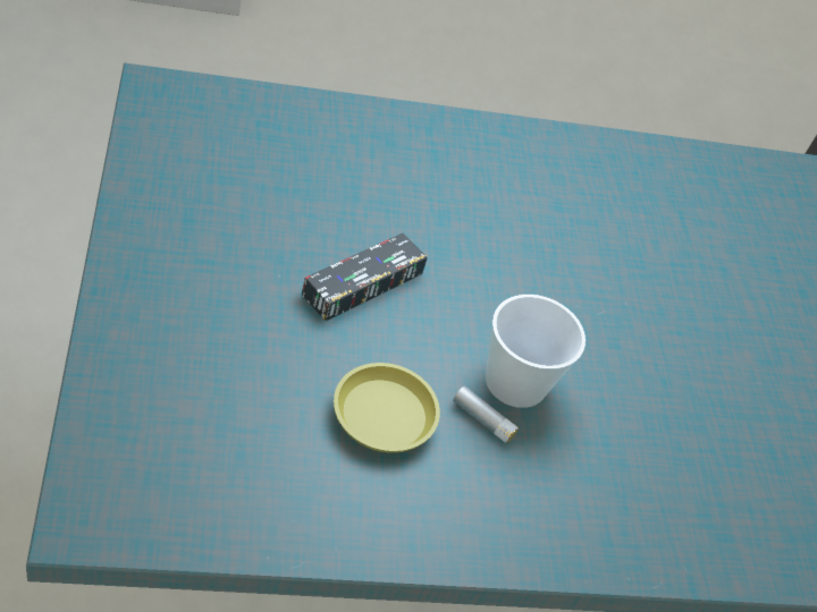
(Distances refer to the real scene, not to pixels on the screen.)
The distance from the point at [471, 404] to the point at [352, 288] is 165 mm.
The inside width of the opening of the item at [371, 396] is 91 mm.
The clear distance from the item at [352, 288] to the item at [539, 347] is 119 mm.
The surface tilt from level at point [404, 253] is 0 degrees.
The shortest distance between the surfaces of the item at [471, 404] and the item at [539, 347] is 20 mm.
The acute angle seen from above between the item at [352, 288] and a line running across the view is 40 degrees.
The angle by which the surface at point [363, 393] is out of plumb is 90 degrees.
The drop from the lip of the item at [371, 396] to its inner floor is 13 mm.
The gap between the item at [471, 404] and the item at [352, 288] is 139 mm.
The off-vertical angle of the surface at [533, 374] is 10 degrees.
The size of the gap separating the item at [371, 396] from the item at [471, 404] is 20 mm.
